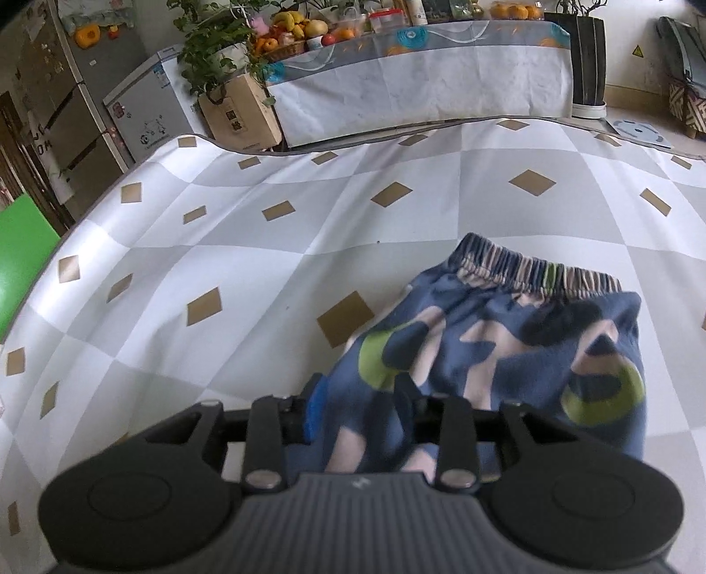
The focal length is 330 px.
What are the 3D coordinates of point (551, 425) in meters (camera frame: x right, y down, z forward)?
(0.051, 0.032, 0.073)

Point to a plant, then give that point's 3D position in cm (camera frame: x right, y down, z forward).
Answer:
(212,48), at (-61.5, -106.0, 94.4)

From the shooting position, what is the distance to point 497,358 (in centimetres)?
17.8

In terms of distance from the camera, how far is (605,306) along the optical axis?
15.6 cm

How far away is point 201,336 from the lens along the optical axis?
29.1 centimetres

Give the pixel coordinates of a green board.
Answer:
[22,256]

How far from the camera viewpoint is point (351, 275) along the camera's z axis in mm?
305

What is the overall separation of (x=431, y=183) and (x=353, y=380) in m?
0.27

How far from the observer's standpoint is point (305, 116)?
120.5cm

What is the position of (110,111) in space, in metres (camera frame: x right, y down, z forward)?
(-1.319, -1.017, 1.118)

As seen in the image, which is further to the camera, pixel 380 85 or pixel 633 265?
pixel 380 85

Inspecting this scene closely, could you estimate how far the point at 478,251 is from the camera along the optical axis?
19.8 cm

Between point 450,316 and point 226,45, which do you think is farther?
point 226,45

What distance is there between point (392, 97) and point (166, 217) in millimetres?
1006

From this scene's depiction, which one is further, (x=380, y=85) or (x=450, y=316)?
(x=380, y=85)

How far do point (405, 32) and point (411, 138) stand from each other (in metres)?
0.82

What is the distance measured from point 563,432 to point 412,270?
0.22 meters

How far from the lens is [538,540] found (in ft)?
0.12

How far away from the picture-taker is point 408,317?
0.674ft
